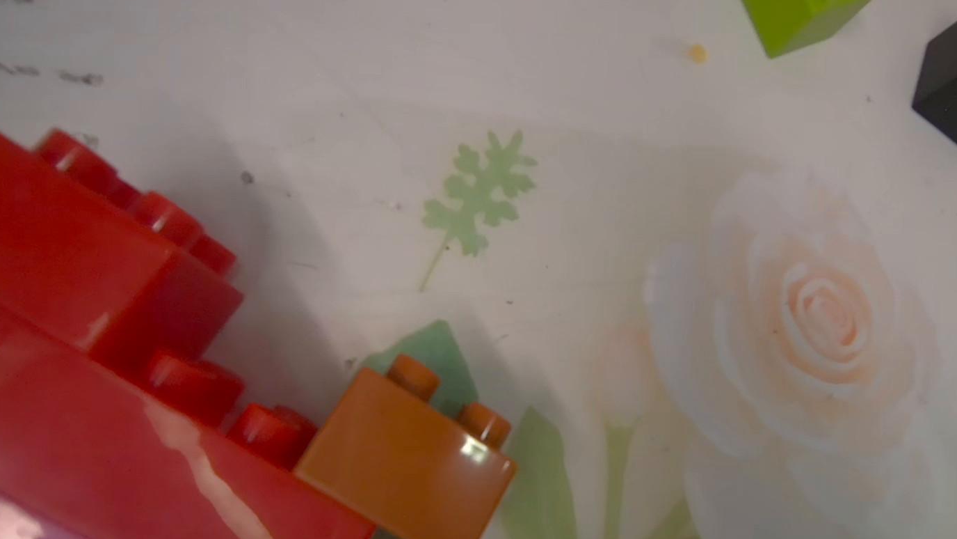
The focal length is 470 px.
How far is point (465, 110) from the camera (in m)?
0.123
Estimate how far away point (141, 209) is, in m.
0.081
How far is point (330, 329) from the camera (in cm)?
10.6
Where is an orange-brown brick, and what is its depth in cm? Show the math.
Pixel: (417, 469)
Edge pixels: (337, 406), (497, 503)
Apparent size = sqrt((497 - 337)^2 + (503 - 406)^2) = 187 px
Real size ≈ 3.3 cm
Distance = focal length * real size / apparent size = 470 * 3.3 / 187 = 8.3 cm
